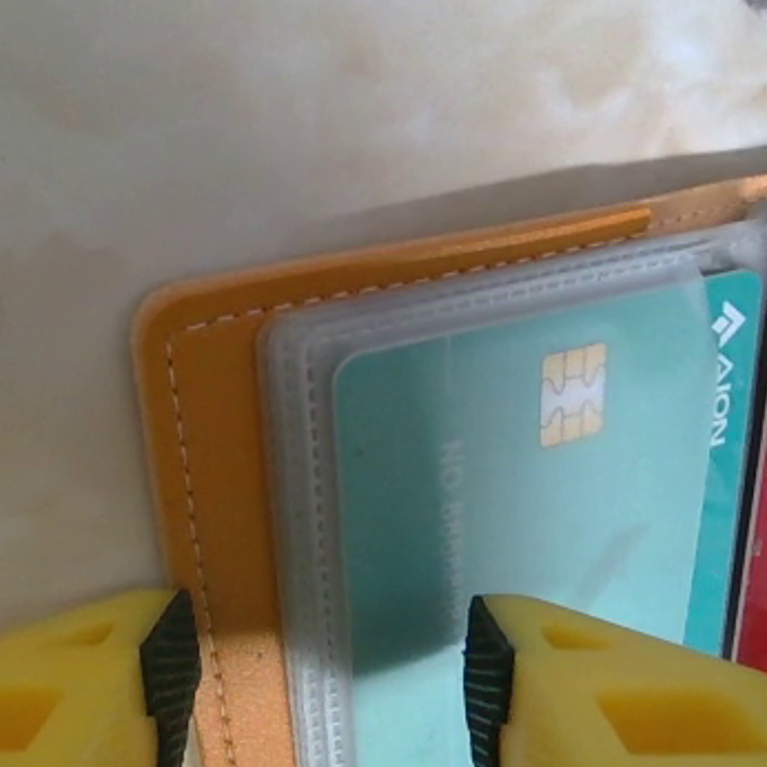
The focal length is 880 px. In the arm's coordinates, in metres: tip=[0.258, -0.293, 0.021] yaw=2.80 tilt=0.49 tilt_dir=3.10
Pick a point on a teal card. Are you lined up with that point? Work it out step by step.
Teal card: at (526, 453)
Where the gripper would land: (329, 633)
Gap right in the picture: about 0.021 m
Gap up in the picture: about 0.018 m
Picture right, in the arm's axes = (cos(yaw), sin(yaw)) = (cos(2.80), sin(2.80)) = (-0.942, 0.335)
Picture up, in the arm's axes = (-sin(yaw), cos(yaw)) = (-0.335, -0.942)
Move = gap right * picture right + gap up * picture up = 0.021 * (-0.942, 0.335) + 0.018 * (-0.335, -0.942) = (-0.026, -0.010) m
Goal = tip + move = (0.258, -0.293) + (-0.026, -0.010) = (0.232, -0.303) m
Distance to move = sqrt((-0.026)^2 + (-0.010)^2) = 0.028 m
Lined up (within 0.02 m)? 0.028 >= 0.02, so no
